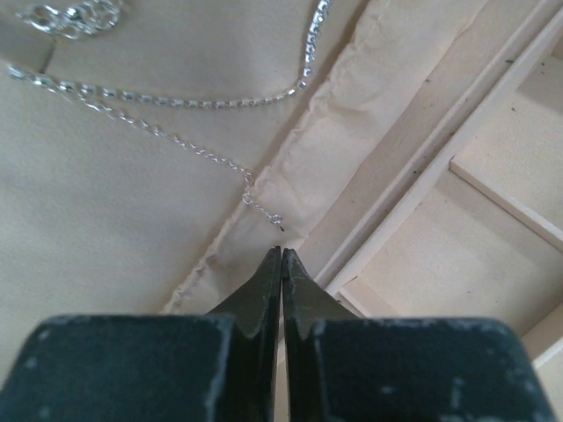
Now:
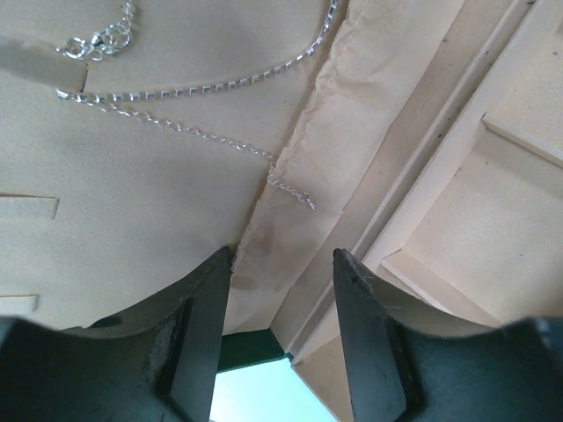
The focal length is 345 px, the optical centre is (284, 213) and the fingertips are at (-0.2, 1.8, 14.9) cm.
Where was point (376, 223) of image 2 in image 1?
[343, 251]
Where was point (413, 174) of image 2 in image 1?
[387, 206]
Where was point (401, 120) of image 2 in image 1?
[379, 152]
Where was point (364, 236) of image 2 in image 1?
[330, 264]
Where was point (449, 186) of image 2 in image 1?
[409, 220]
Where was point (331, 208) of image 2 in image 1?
[298, 231]
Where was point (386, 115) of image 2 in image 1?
[369, 144]
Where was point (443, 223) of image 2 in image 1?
[400, 255]
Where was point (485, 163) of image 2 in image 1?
[443, 201]
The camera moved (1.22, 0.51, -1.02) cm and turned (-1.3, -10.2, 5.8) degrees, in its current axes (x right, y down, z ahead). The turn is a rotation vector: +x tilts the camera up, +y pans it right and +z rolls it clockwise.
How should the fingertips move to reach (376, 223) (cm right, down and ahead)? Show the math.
Match in image 1: (343, 251)
Lens distortion: small
Corrected for the turn = (343, 251) rotated by (1.3, 10.2, -5.8) degrees = (412, 235)
Shift in x = 412 - 376 = 36 px
Pixels from centre = 412 - 284 = 128 px
Depth = (focal length × move right - pixels from centre × move ahead) / shift = (345 × 1.22 - 128 × (-1.02)) / 36 = (420.9 - (-130.56)) / 36 = 551.46 / 36 = 15.3 cm
Right of the camera = (x - centre x) × depth / focal length = (376 - 284) × 15.3 / 345 = 4.1 cm
Down from the camera = (y - centre y) × depth / focal length = (223 - 213) × 15.3 / 345 = 0.4 cm
Offset = (right, down, depth) - fingertips = (4.1, 0.4, 15.3) - (-0.2, 1.8, 14.9) = (4.3, -1.4, 0.4) cm
Between the fingers? maybe
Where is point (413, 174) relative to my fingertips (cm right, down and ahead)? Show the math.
Match in image 1: (387, 206)
Lens distortion: small
Corrected for the turn = (387, 206) rotated by (1.3, 10.2, -5.8) degrees = (457, 183)
Shift in x = 457 - 413 = 44 px
Pixels from centre = 457 - 284 = 173 px
Depth = (focal length × move right - pixels from centre × move ahead) / shift = (345 × 1.22 - 173 × (-1.02)) / 44 = (420.9 - (-176.46)) / 44 = 597.36 / 44 = 13.6 cm
Right of the camera = (x - centre x) × depth / focal length = (413 - 284) × 13.6 / 345 = 5.1 cm
Down from the camera = (y - centre y) × depth / focal length = (174 - 213) × 13.6 / 345 = -1.5 cm
Offset = (right, down, depth) - fingertips = (5.1, -1.5, 13.6) - (-0.2, 1.8, 14.9) = (5.3, -3.3, -1.3) cm
Between the fingers? no
